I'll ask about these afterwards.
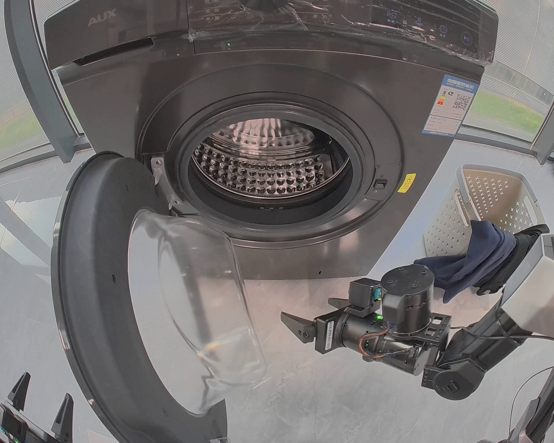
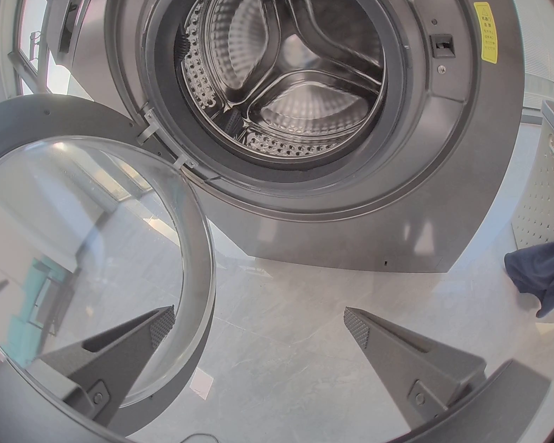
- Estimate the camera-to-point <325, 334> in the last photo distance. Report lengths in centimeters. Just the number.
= 40.7
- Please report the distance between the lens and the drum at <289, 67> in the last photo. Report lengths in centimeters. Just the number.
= 35.1
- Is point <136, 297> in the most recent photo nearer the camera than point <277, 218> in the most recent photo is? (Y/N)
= N.
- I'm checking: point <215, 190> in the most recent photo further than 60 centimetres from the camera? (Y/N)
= N.
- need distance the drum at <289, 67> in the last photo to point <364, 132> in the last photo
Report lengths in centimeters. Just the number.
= 29.0
